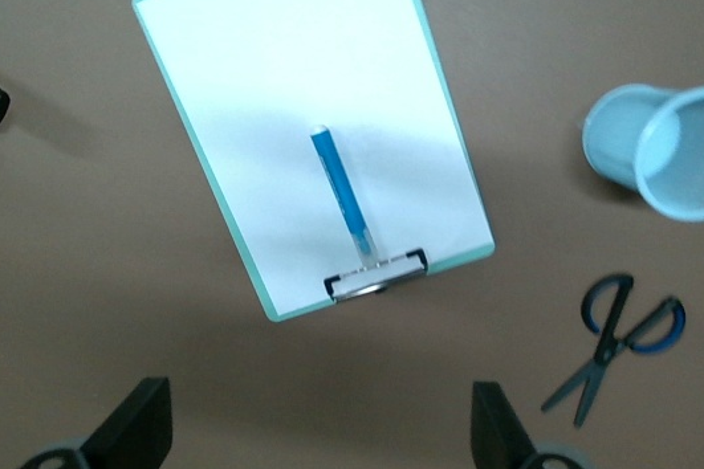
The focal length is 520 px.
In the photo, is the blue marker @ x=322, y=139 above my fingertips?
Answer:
yes
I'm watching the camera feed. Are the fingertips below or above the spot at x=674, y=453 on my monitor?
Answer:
above
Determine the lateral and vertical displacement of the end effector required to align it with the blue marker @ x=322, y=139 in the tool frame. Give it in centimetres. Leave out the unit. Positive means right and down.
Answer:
[-1.7, -8.5]
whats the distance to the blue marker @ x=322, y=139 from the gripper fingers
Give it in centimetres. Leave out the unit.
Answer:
29.1
